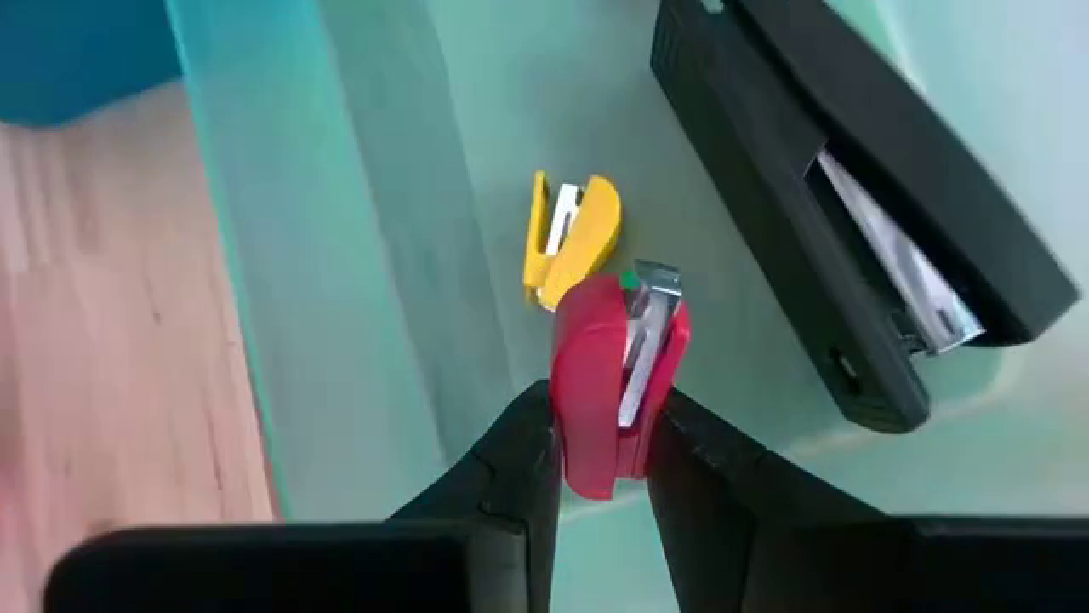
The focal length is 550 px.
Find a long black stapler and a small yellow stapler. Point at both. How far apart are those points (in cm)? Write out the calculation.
Long black stapler: pixel (909, 264), depth ≈ 13.6 cm
Small yellow stapler: pixel (569, 252), depth ≈ 15.5 cm
Gap in the image plane ≈ 8.5 cm
Depth gap = 15.5 - 13.6 = 1.9 cm
Straight-line distance = √(gap in the image plane² + depth gap²) = √(8.5² + 1.9²) = 8.7 cm
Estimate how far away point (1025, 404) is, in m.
0.152
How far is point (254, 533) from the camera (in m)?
0.035
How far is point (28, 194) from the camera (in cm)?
20.4
